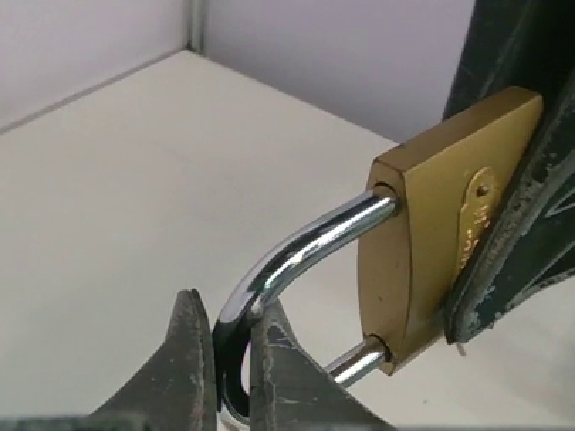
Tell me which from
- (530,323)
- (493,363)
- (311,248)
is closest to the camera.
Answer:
(311,248)

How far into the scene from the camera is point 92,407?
460 millimetres

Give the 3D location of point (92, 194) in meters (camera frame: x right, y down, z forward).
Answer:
(-0.212, -0.022, 0.650)

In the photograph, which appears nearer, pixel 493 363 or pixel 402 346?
pixel 402 346

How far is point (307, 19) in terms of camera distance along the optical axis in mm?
892

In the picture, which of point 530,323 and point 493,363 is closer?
point 493,363

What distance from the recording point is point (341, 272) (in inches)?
23.93

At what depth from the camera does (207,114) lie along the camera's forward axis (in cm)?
80.0

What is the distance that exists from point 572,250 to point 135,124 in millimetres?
669

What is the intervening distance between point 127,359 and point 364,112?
549 mm

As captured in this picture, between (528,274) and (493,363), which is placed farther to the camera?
(493,363)

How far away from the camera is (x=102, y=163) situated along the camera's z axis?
0.692m

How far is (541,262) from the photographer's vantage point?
6.16 inches

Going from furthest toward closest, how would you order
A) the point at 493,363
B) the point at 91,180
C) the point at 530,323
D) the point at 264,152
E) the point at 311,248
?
the point at 264,152 → the point at 91,180 → the point at 530,323 → the point at 493,363 → the point at 311,248

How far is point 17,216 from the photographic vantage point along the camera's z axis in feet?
2.000

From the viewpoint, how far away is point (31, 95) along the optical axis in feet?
2.487

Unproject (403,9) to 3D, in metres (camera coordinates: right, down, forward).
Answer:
(0.147, -0.265, 0.802)

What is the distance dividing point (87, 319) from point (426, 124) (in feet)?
1.777

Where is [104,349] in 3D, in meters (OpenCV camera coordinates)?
(-0.155, 0.113, 0.502)

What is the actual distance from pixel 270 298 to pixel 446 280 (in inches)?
1.96

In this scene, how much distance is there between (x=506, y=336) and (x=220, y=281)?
0.884 feet

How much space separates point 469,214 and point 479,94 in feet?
0.121

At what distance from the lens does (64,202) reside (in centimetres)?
63.6
